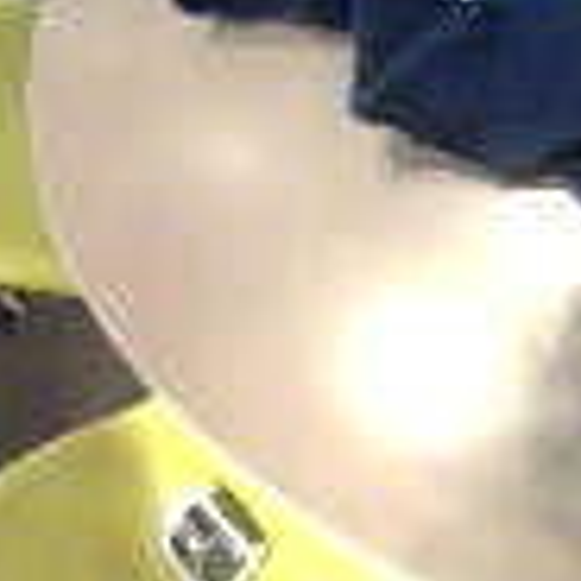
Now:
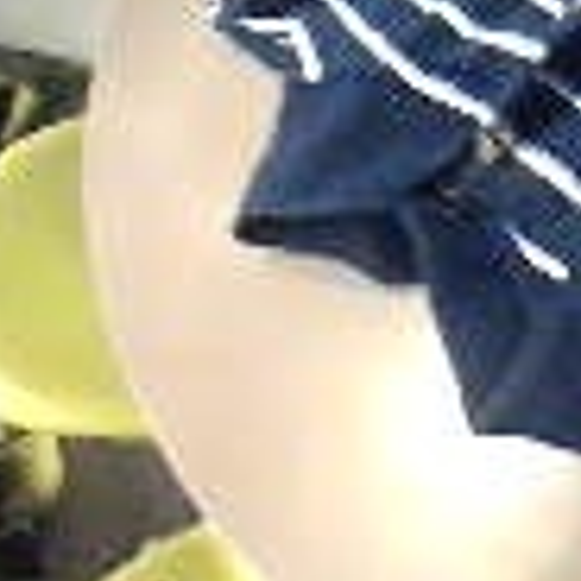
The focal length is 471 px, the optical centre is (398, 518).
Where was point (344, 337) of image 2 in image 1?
[272, 89]
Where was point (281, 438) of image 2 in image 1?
[189, 205]
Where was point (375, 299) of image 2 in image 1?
[312, 50]
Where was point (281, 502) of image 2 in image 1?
[179, 277]
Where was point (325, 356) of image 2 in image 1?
[249, 110]
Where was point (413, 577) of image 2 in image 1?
[320, 340]
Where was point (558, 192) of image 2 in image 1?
out of view
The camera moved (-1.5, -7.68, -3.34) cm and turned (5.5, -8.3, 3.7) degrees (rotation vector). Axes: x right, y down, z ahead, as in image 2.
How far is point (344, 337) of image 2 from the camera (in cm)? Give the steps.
Same point in image 1: (272, 89)
Lens distortion: too large to triangulate
Estimated depth ≈ 20.2 cm
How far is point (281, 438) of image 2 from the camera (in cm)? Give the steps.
Same point in image 1: (189, 205)
Lens distortion: too large to triangulate
Estimated depth ≈ 23.6 cm
